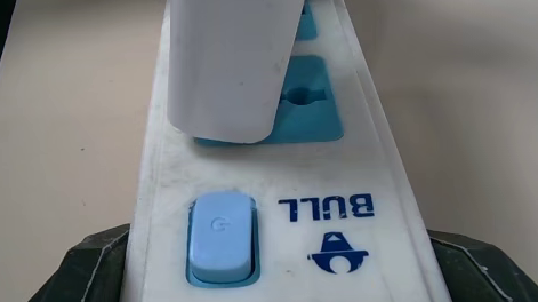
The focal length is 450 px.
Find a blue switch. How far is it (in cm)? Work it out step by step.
Location: (222, 219)
Edge pixels: (190, 237), (253, 237)
Apparent size = 253 - 190 = 63 px
Real size ≈ 1.1 cm
Distance from the camera = focal length × real size / apparent size = 450 × 1.1 / 63 = 7.9 cm
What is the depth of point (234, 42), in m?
0.08
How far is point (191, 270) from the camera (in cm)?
7.8
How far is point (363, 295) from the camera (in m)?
0.07
